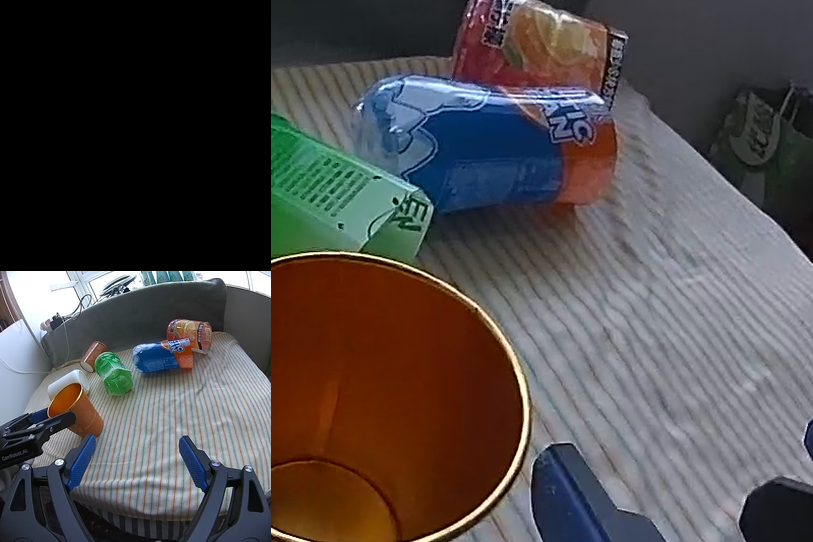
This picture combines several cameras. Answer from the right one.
Question: How far is the striped table at x=646, y=325 from me, looking through this camera?
Answer: 11.6 in

Question: What's the spatial distance between the spot at pixel x=546, y=330 and the striped table at x=646, y=325?
Answer: 2.2 in

Question: Which of the spot at pixel x=391, y=66 and the spot at pixel x=566, y=316 is at the front, depth-wise?
Answer: the spot at pixel x=566, y=316

Question: How far away does the spot at pixel x=287, y=296 sit from the point where this was shot?
Answer: 5.2 in

Question: What depth would a depth sensor at the camera report for the spot at pixel x=301, y=265?
Answer: 5.1 in

